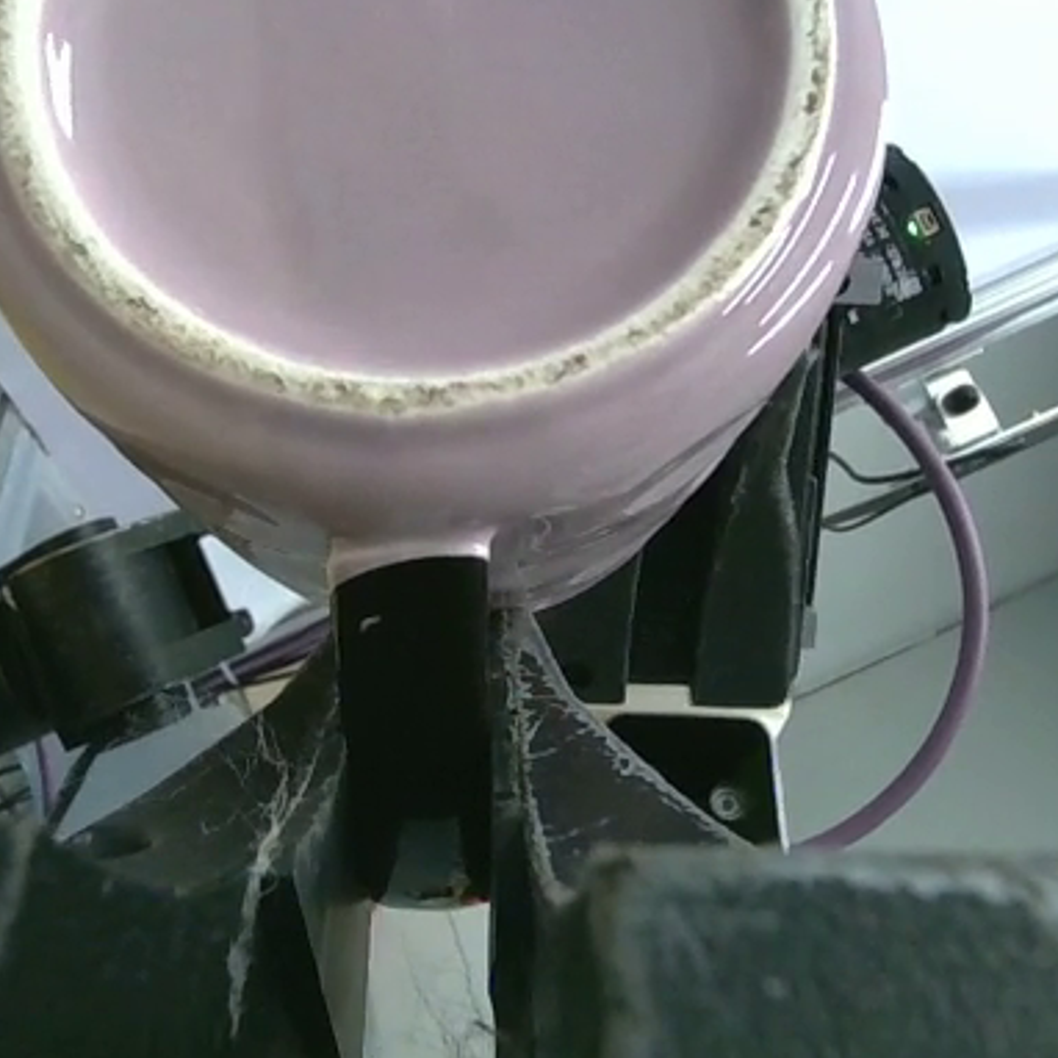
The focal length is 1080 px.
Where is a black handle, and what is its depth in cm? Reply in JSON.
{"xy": [414, 619], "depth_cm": 9.3}
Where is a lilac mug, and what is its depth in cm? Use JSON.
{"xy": [408, 126], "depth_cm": 8.9}
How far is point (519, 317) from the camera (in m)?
0.085
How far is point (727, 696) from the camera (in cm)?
22.4
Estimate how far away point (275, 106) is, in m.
0.089
